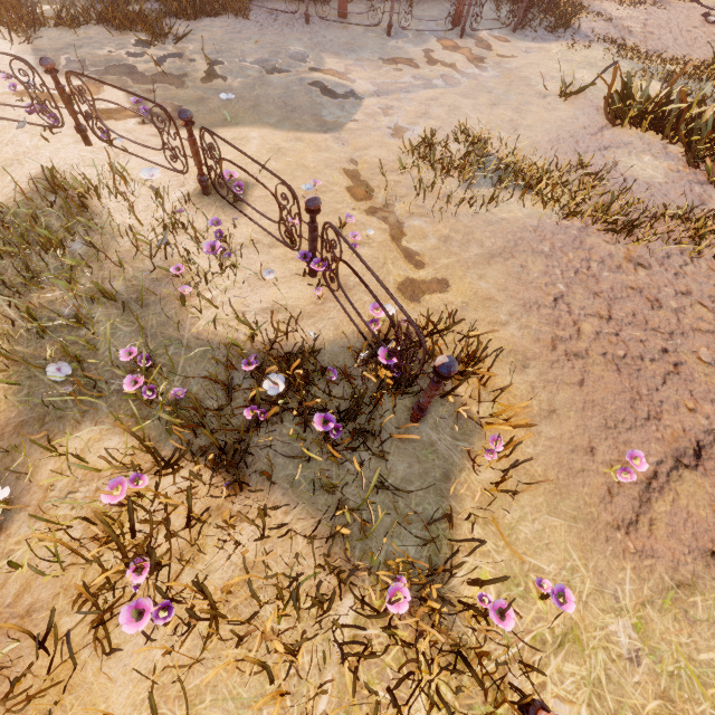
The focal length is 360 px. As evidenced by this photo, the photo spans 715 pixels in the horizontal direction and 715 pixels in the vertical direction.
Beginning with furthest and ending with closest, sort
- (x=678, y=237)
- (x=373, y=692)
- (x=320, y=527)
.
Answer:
(x=678, y=237) > (x=320, y=527) > (x=373, y=692)

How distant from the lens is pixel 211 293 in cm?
362

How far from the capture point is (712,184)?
6086 mm

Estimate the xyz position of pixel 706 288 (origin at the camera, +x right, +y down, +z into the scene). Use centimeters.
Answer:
(449, -88, 460)

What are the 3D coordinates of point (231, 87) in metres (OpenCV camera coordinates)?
(-2.28, -4.90, 6.49)

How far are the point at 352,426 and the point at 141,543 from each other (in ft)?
5.71

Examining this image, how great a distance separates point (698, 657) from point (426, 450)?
2.25 m

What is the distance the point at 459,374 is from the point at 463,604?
71.9 inches

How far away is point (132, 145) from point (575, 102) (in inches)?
332

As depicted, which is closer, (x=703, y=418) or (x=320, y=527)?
(x=320, y=527)

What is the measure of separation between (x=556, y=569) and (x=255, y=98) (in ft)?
25.9

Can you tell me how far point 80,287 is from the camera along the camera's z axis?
3848 millimetres

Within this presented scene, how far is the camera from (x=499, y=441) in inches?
114

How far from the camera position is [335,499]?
2.82 meters

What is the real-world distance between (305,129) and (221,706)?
23.0 feet

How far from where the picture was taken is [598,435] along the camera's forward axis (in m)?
3.32

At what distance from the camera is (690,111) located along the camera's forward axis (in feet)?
21.3

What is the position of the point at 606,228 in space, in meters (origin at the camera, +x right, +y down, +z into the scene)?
(3.46, -1.80, 4.98)

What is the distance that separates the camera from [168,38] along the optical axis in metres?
7.28

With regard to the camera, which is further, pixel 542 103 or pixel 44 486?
pixel 542 103

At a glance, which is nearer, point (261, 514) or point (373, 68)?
point (261, 514)

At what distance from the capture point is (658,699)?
2314mm

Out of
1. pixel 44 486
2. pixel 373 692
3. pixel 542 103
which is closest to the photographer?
pixel 373 692
